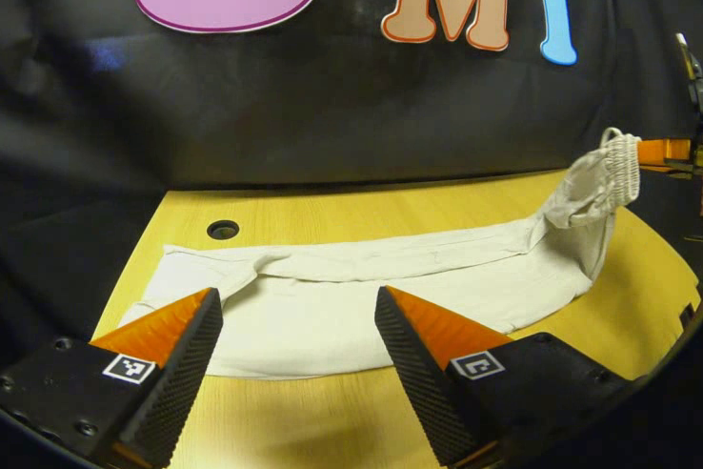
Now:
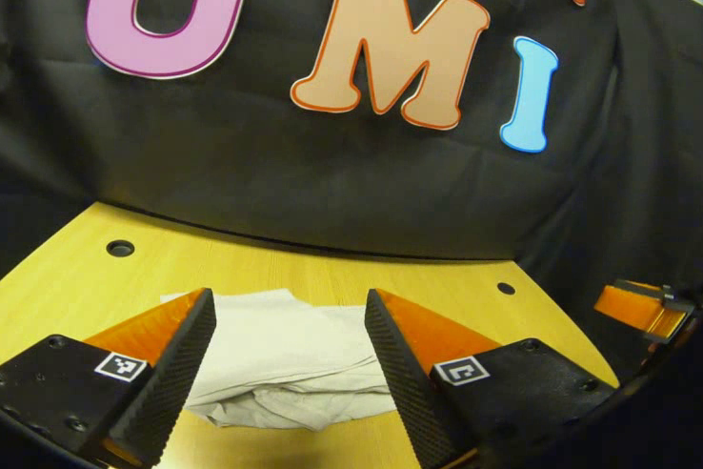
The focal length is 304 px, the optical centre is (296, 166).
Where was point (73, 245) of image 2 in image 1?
[168, 241]
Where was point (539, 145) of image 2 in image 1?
[572, 58]
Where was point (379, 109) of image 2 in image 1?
[451, 36]
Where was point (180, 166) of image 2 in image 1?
[275, 122]
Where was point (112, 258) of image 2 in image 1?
[218, 242]
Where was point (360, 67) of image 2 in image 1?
[431, 0]
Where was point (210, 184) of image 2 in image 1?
[309, 136]
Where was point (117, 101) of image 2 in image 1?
[192, 66]
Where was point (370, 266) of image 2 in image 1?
[463, 190]
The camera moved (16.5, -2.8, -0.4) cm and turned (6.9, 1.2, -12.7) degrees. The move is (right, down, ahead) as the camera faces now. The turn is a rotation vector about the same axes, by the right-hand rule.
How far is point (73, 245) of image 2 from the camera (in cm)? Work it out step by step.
Same point in image 1: (168, 241)
Lens distortion: too large to triangulate
Estimated depth ≈ 44.4 cm
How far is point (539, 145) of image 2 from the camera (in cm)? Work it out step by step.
Same point in image 1: (572, 58)
Lens distortion: too large to triangulate
Estimated depth ≈ 52.6 cm
